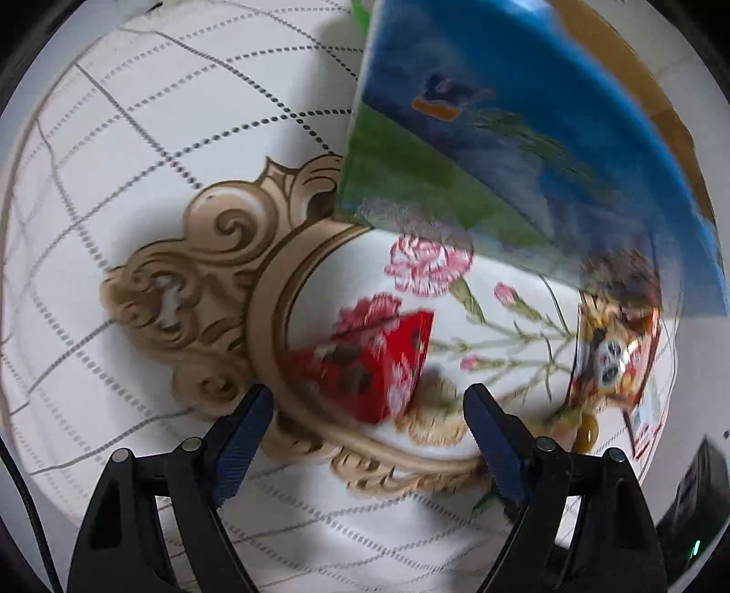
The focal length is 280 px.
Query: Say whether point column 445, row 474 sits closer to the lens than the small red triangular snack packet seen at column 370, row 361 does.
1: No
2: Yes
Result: 1: No
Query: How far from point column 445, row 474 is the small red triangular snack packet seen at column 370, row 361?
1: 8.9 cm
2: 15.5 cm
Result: 1: 8.9 cm
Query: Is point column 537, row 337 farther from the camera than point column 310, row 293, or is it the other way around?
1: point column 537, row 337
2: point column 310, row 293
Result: 1: point column 537, row 337
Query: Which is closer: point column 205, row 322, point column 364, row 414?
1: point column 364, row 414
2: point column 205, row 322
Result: 2: point column 205, row 322
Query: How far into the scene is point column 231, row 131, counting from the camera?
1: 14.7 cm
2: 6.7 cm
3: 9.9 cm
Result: 3: 9.9 cm
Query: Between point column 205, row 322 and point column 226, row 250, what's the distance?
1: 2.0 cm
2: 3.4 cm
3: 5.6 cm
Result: 2: 3.4 cm
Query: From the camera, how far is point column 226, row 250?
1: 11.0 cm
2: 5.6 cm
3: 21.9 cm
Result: 1: 11.0 cm
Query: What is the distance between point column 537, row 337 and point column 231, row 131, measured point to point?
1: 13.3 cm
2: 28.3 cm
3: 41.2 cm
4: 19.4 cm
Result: 4: 19.4 cm
